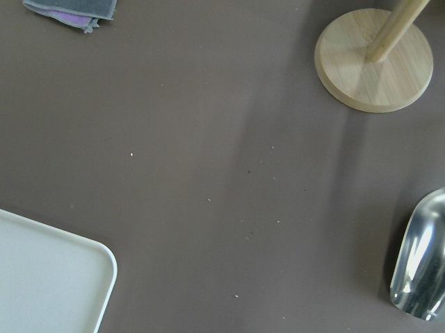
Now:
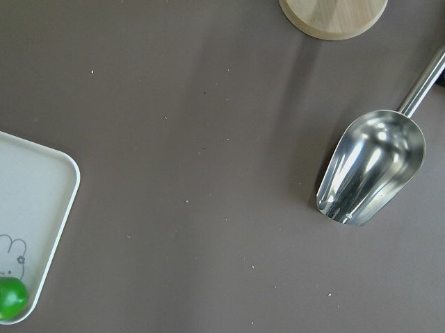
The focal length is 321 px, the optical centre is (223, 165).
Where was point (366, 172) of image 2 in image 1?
[444, 256]
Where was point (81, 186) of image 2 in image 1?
[118, 280]
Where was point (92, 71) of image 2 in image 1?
[132, 154]
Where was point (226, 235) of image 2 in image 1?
out of view
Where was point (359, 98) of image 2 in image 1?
[419, 171]
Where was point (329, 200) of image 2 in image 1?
[405, 290]
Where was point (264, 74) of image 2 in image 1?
[312, 150]
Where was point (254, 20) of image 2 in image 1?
[296, 97]
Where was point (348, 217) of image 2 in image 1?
[431, 314]
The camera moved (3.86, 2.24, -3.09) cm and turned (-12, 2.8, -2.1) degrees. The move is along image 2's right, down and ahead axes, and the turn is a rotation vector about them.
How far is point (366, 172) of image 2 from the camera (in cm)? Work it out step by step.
Match in image 1: (444, 256)
Lens distortion: small
Corrected for the turn = (444, 256) rotated by (12, -2.8, 2.1) degrees = (412, 192)
Disparity in x = 412 - 366 = 46 px
Pixels from centre = 412 - 223 = 189 px
Depth = (focal length × move right - pixels from centre × move ahead) / disparity = (321 × 3.86 - 189 × (-3.09)) / 46 = (1239.06 - (-584.01)) / 46 = 1823.07 / 46 = 39.6 cm
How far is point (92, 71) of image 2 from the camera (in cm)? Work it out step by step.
Match in image 1: (132, 154)
Lens distortion: small
Corrected for the turn = (132, 154) rotated by (12, -2.8, 2.1) degrees = (113, 81)
Disparity in x = 113 - 92 = 21 px
Pixels from centre = 113 - 223 = -110 px
Depth = (focal length × move right - pixels from centre × move ahead) / disparity = (321 × 3.86 - (-110) × (-3.09)) / 21 = (1239.06 - 339.9) / 21 = 899.16 / 21 = 42.8 cm
